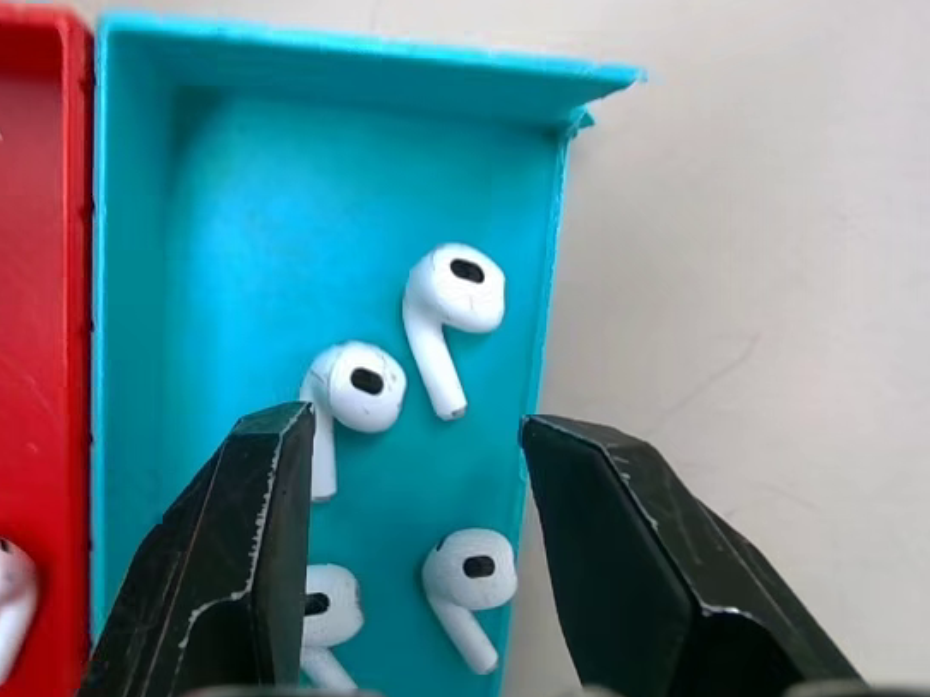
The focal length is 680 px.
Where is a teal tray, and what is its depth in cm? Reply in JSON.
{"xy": [247, 199], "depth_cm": 12.5}
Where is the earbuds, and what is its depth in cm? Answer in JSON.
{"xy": [451, 321], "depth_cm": 12.2}
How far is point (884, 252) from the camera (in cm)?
13.3
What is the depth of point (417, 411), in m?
0.13
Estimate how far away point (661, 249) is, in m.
0.13
